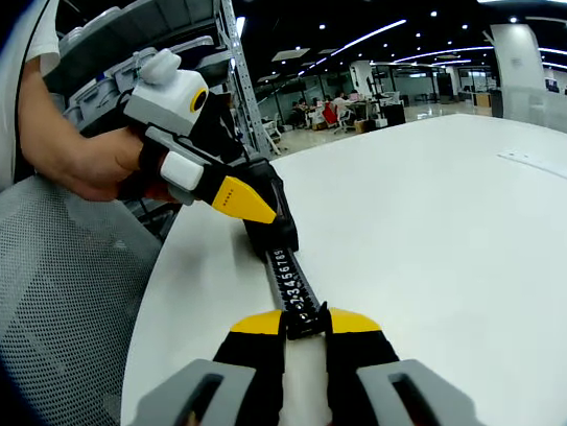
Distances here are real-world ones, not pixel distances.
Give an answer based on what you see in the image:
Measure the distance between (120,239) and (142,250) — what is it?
0.133 ft

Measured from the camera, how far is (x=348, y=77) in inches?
203.25

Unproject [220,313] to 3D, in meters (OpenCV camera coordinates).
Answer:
(-0.052, 0.081, 0.160)

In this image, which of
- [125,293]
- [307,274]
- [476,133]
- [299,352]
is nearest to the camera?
[299,352]

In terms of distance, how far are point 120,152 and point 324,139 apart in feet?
15.13

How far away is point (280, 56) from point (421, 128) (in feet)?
18.26

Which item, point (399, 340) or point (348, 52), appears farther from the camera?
point (348, 52)

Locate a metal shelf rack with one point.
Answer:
[179, 10]

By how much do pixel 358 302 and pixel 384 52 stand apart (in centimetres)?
701.0

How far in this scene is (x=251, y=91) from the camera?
0.91 m

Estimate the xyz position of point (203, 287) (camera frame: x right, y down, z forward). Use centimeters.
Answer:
(-7.9, 7.2, 19.6)

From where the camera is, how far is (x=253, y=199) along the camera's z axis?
17.4 centimetres

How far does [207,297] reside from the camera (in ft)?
0.59

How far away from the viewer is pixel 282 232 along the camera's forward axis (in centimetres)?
19.5

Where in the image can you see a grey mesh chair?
[64, 313]

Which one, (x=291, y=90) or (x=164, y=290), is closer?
(x=164, y=290)

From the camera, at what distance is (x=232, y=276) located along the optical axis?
0.20m

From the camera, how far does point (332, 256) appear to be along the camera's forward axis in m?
0.18

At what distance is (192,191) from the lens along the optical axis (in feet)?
0.53
